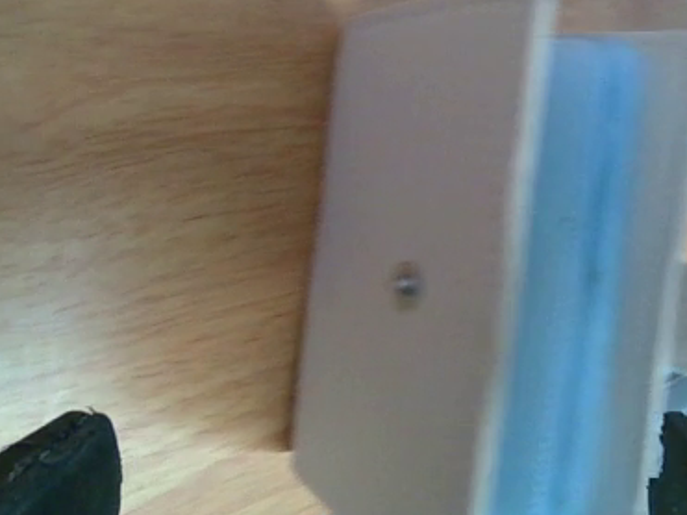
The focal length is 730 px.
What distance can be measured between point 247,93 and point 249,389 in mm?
67

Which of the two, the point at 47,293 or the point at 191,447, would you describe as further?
the point at 191,447

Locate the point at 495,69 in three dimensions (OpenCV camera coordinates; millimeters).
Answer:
(25, -31, 117)

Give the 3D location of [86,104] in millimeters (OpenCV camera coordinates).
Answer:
(-47, -28, 132)

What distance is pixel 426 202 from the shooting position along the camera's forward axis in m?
0.132

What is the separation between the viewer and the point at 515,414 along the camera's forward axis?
13.3cm

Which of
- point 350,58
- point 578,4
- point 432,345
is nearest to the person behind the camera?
point 432,345

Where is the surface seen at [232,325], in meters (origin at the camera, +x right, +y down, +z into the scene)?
(-0.024, 0.015, 0.162)

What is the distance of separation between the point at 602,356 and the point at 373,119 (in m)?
0.065

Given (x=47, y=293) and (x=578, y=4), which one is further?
(x=578, y=4)

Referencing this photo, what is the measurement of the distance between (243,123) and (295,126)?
0.045 feet

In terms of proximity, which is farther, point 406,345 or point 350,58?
point 350,58

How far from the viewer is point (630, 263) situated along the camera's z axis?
4.97 inches

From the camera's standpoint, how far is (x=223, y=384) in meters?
0.164

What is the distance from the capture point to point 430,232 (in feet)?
0.432

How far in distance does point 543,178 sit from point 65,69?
87mm

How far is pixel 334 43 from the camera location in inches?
6.53

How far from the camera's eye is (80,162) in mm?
133

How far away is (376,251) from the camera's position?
14.8 centimetres

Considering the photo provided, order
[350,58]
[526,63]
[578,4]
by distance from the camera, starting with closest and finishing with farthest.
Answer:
[526,63], [350,58], [578,4]

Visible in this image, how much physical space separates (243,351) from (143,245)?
0.117 ft

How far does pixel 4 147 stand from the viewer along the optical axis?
0.125m

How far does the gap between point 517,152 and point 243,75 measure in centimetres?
6.7
